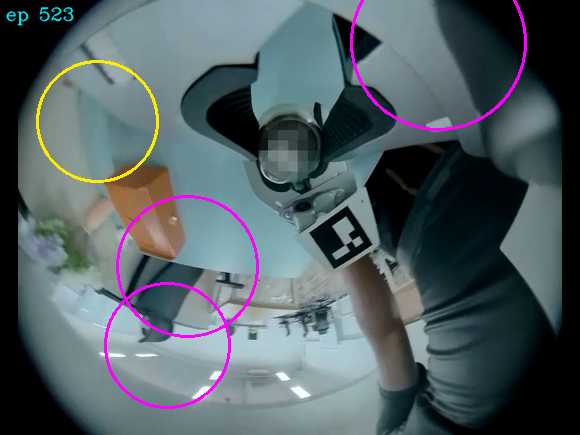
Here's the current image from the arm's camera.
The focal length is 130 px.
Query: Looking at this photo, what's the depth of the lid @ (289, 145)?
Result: 84 mm
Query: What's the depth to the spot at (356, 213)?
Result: 121 mm
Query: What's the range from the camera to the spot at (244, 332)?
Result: 3906 mm
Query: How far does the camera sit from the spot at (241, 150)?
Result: 73 mm
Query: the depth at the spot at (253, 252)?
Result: 410 mm
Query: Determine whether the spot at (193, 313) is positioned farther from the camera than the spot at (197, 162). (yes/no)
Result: Yes
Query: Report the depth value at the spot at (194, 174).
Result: 217 mm
